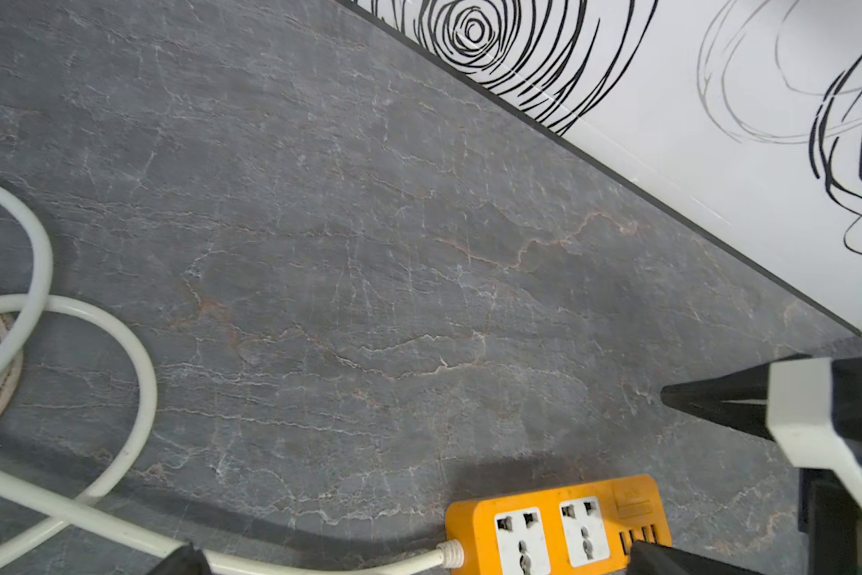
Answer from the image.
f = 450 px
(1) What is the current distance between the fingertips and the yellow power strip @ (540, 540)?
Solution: approximately 200mm
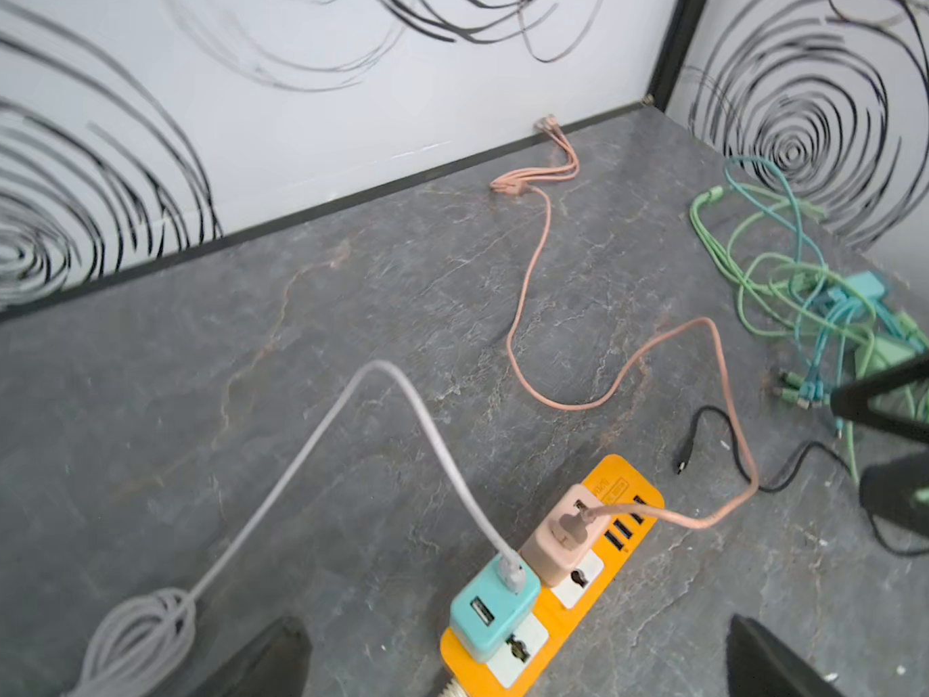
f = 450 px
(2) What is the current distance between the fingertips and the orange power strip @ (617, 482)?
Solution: approximately 215mm
